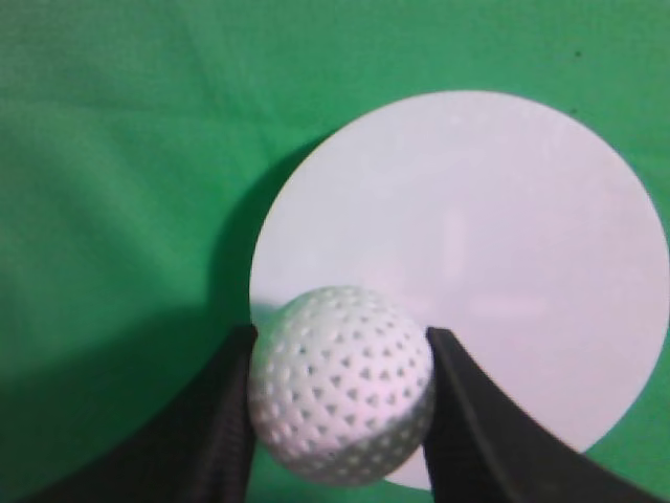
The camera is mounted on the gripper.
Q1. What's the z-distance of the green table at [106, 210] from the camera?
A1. about 192 mm

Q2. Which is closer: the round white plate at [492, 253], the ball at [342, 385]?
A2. the ball

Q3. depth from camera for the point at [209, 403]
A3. about 84 mm

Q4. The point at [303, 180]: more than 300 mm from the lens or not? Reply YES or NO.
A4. NO

